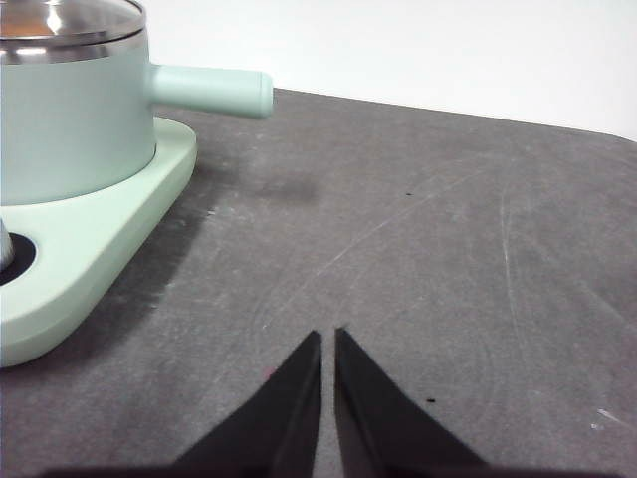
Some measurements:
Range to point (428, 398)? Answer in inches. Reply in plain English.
From the lens, point (428, 398) is about 9.9 in away.
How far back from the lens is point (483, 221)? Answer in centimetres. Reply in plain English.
From the viewpoint of this photo, point (483, 221) is 42.7 cm away.
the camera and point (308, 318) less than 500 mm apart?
Yep.
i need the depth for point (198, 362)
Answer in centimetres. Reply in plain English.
From the lens, point (198, 362) is about 25.4 cm away.
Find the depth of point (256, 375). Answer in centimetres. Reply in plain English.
From where the picture was taken, point (256, 375) is about 25.1 cm away.
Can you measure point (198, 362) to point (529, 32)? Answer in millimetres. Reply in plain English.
The 3D distance between point (198, 362) and point (529, 32) comes to 626 mm.
